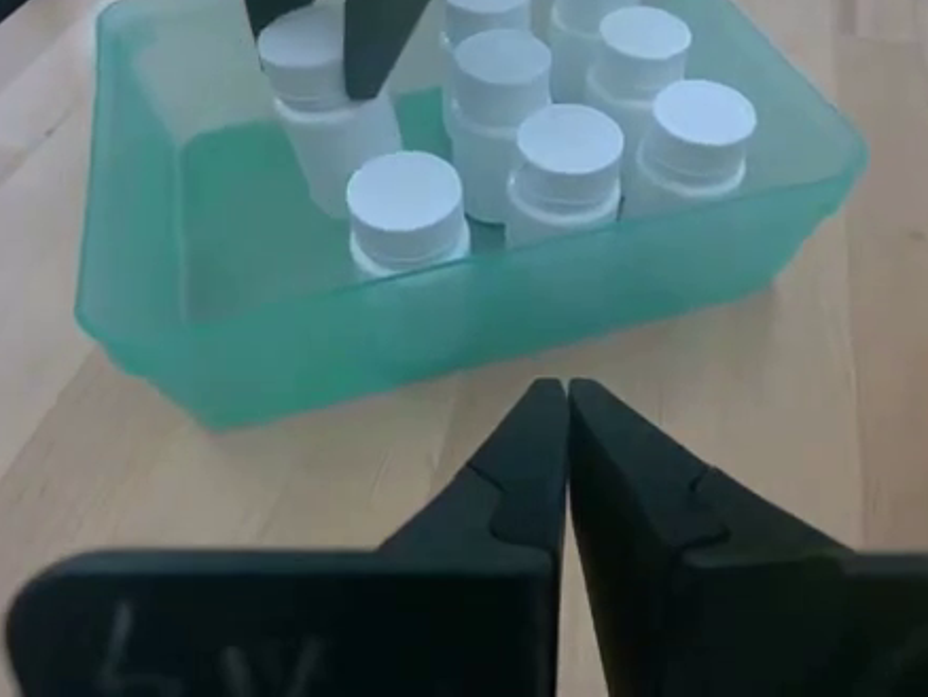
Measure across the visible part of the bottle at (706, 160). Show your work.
Actual size ≈ 3.7 cm
Opposite edges: (643, 140), (743, 173)
Size in pixels = √((743 - 643)² + (173 - 140)²) = 105 px
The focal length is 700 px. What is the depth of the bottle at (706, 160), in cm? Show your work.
Depth = focal length × actual size / size in pixels = 700 × 3.7 / 105 = 24.7 cm
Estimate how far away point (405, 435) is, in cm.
24.2
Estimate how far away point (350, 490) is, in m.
0.229
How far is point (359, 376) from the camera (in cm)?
23.6
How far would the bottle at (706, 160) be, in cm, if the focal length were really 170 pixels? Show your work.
Depth = focal length × actual size / size in pixels = 170 × 3.7 / 105 = 6.0 cm
